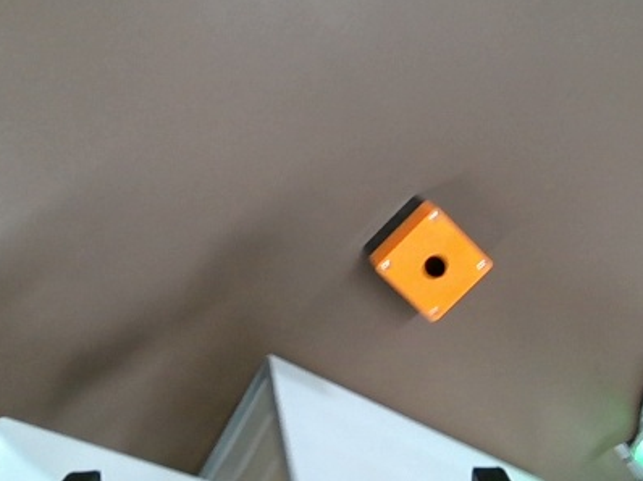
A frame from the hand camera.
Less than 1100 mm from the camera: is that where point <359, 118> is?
Yes.
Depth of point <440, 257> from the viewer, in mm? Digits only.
544
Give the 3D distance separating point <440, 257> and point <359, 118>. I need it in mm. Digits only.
143
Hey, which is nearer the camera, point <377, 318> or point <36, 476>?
point <36, 476>
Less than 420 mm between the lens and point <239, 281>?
No.
